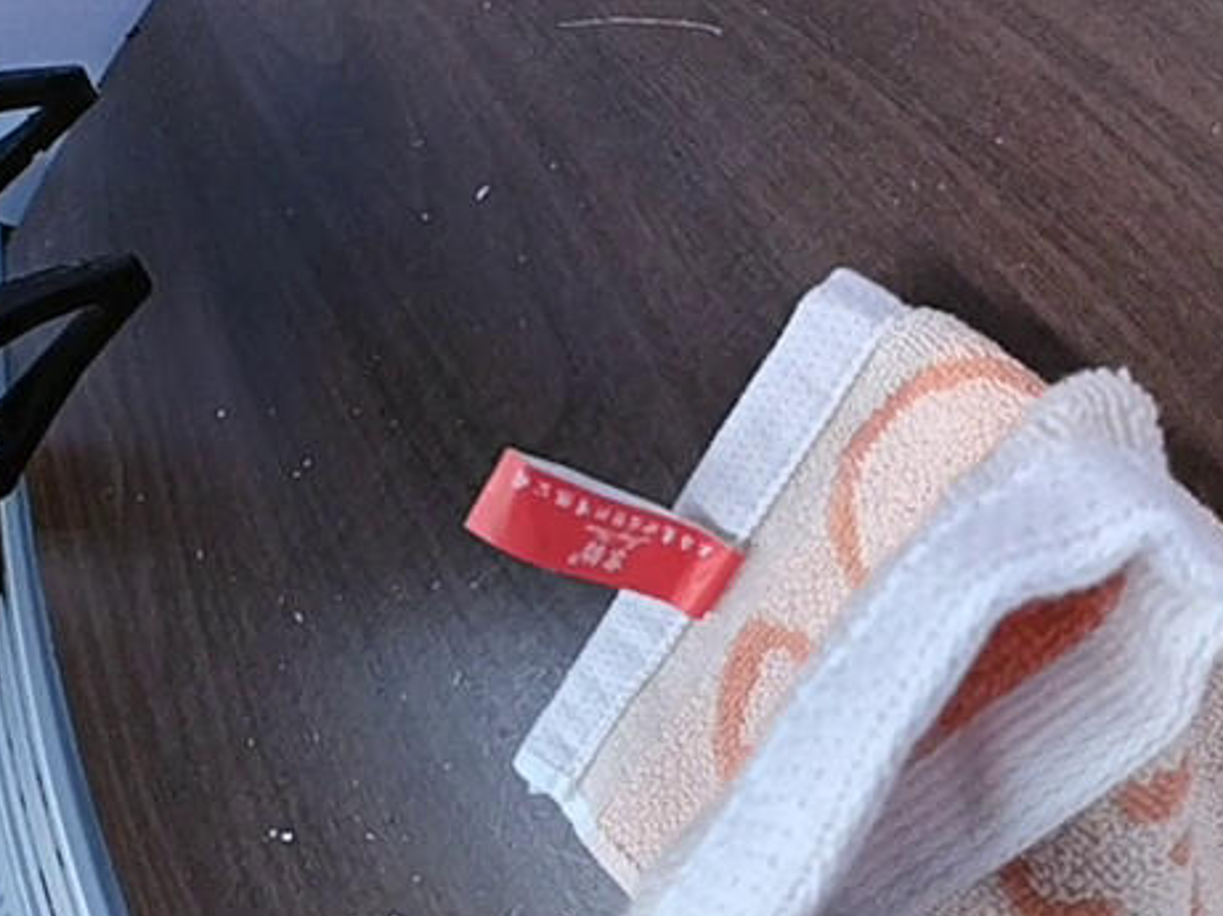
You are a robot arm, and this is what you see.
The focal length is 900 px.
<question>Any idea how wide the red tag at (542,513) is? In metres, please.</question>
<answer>The red tag at (542,513): about 0.017 metres.</answer>
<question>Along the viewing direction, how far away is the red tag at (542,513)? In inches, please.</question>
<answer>The camera is 5.9 inches from the red tag at (542,513).</answer>
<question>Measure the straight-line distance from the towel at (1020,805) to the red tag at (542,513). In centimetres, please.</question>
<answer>The distance is about 8.7 centimetres.</answer>
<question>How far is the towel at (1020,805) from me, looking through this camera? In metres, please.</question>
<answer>I'd say 0.112 metres.</answer>
